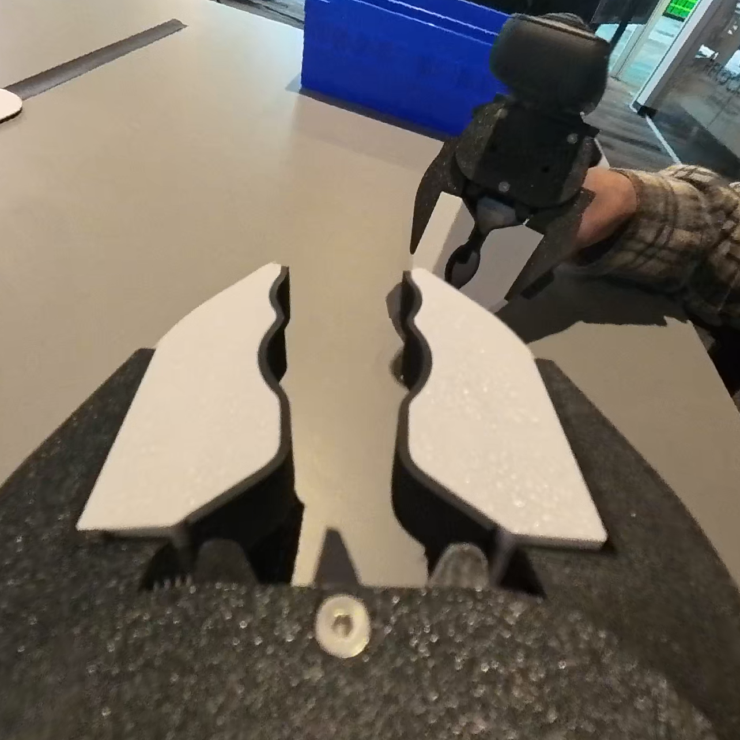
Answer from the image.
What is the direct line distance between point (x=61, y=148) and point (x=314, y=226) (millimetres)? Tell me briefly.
About 198 mm.
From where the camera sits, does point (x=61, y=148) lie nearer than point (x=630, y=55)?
yes
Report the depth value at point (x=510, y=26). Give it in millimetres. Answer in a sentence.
I'd estimate 167 mm.
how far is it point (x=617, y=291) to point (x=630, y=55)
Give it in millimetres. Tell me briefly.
Approximately 5186 mm.
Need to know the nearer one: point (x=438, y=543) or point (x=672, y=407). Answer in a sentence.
Point (x=438, y=543) is closer to the camera.
